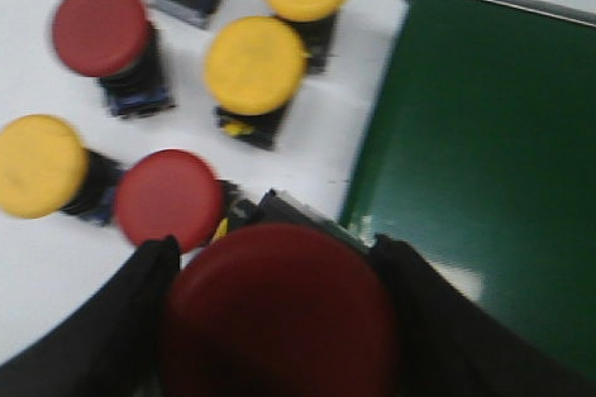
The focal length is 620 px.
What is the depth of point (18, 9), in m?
0.319
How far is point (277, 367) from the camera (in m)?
0.096
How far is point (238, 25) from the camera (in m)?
0.231
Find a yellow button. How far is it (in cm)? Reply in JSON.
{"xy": [37, 161], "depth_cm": 22.6}
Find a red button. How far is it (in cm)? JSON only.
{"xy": [279, 345], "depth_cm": 9.6}
